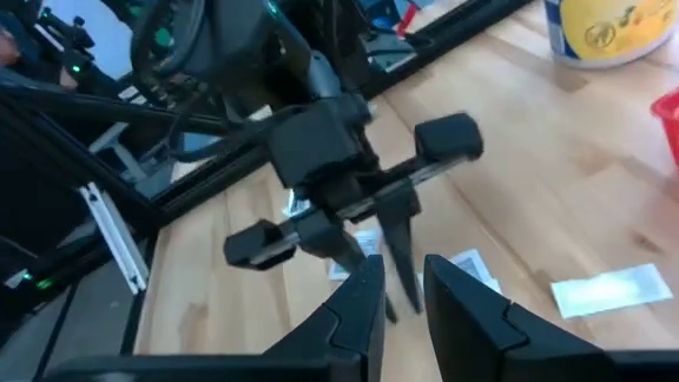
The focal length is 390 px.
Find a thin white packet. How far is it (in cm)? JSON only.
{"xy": [632, 287], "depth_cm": 23.3}
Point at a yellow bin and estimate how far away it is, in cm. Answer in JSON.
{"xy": [606, 31], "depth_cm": 33.5}
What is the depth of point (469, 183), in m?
0.347
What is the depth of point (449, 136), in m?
0.239
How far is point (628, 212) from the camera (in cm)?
26.4
